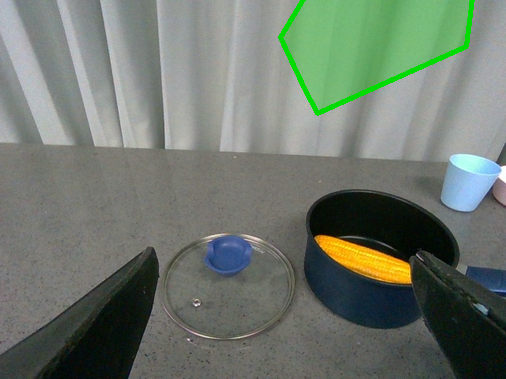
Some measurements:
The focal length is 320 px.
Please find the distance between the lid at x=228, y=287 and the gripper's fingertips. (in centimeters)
approximately 31.3 cm
